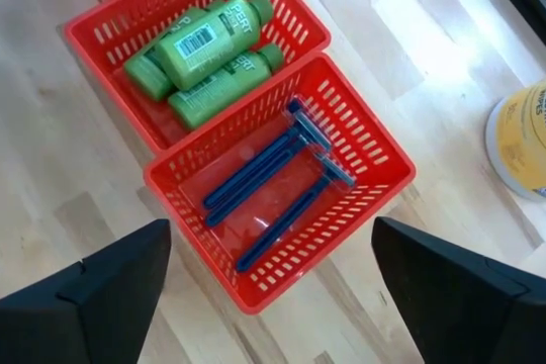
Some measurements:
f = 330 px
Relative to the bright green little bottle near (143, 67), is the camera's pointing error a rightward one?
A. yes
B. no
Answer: A. yes
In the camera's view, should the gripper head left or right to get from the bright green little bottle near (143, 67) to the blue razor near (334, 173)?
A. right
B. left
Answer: A. right
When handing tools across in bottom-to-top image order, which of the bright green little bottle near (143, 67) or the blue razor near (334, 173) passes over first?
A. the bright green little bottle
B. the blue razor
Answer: B. the blue razor
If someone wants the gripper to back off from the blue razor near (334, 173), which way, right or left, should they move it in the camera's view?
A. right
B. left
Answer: B. left
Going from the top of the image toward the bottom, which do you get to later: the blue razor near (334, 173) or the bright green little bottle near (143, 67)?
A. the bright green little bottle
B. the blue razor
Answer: B. the blue razor
